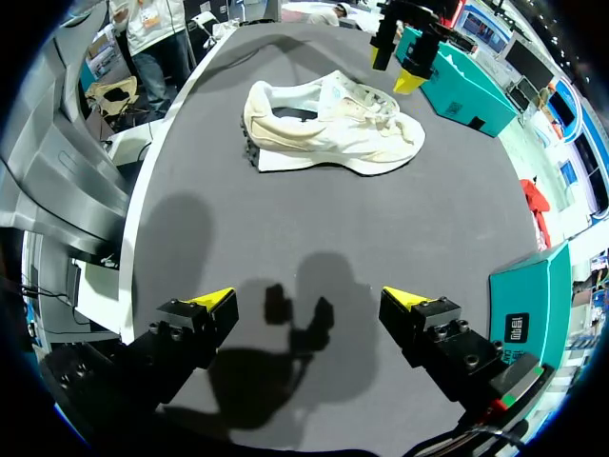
**Question:** For the spot at pixel column 376, row 139 and the spot at pixel column 210, row 108, which is farther from the camera?
**Answer:** The spot at pixel column 210, row 108.

**Question:** How far does the spot at pixel column 437, row 130 lie from the point of view of this shot?
**Answer:** 36.3 cm.

**Question:** What's the z-distance of the spot at pixel column 355, row 345 from the camera?
**Answer:** 21.6 cm.

**Question:** I need to know if the spot at pixel column 327, row 233 is closer than 11 cm to the camera. Write 1 for yes and 0 for no.
**Answer:** 0

**Question:** I need to know: is the spot at pixel column 396, row 167 over 50 cm from the camera? Write 1 for yes and 0 for no.
**Answer:** 0

**Question:** Let me know the depth of the spot at pixel column 416, row 95.
**Answer:** 40.6 cm.

